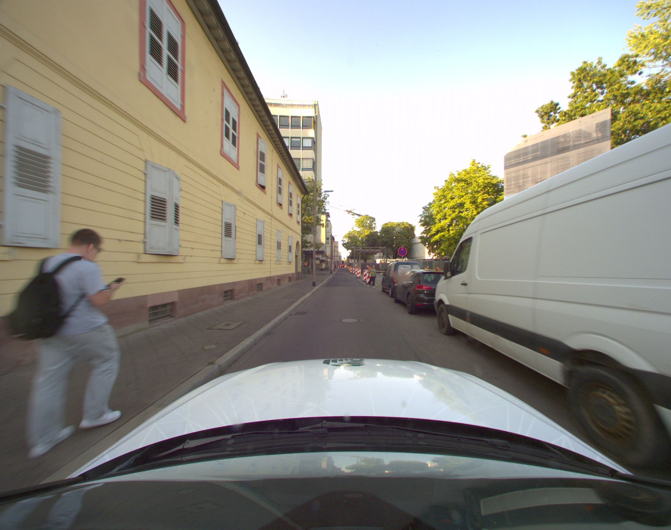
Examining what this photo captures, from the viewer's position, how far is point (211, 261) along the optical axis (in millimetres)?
8229

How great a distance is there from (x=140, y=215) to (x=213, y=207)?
311cm

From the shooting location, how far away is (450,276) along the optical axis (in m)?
5.32

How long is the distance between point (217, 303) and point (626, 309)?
30.2 feet

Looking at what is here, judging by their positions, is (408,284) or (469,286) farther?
(408,284)

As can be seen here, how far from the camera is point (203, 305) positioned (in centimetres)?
775

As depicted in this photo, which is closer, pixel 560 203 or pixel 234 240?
pixel 560 203

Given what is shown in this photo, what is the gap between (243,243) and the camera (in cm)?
1087

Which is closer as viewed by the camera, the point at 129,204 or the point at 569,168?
the point at 569,168

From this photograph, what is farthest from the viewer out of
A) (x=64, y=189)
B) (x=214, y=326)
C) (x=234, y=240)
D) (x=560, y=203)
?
(x=234, y=240)

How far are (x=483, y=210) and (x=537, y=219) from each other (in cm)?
144

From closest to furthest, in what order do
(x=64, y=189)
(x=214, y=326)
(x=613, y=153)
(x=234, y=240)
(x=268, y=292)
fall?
(x=613, y=153), (x=64, y=189), (x=214, y=326), (x=234, y=240), (x=268, y=292)

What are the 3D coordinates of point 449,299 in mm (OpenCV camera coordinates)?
(2333, 749, 5373)

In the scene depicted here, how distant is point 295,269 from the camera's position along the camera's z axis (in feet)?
72.6

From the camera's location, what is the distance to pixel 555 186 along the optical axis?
2798 mm

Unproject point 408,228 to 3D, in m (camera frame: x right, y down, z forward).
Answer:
(20.10, -10.06, 73.51)

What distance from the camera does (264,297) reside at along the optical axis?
11215 mm

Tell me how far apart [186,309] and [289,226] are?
44.3ft

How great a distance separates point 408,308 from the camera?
820 centimetres

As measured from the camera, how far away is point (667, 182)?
69.2 inches

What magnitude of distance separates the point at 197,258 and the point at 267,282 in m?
6.87

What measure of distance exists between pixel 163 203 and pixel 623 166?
7.55m

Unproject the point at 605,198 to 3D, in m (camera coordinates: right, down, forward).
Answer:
(2.31, -0.56, 2.18)
